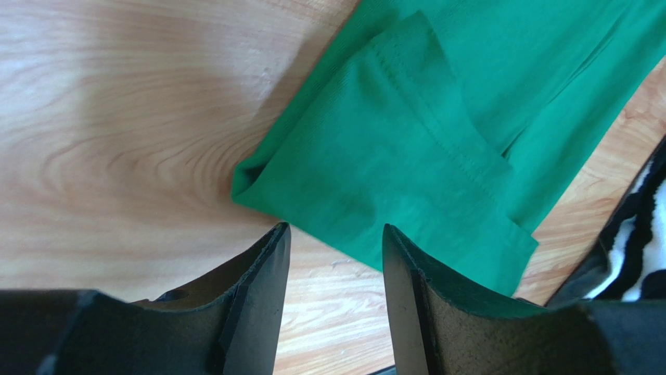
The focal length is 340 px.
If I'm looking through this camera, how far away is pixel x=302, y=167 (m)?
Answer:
0.144 m
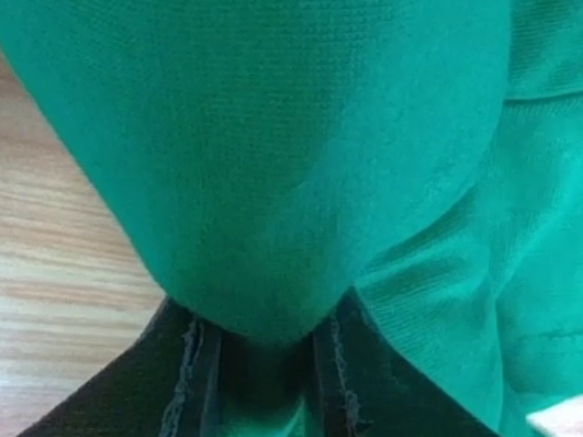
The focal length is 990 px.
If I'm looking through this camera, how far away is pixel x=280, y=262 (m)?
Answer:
0.122 m
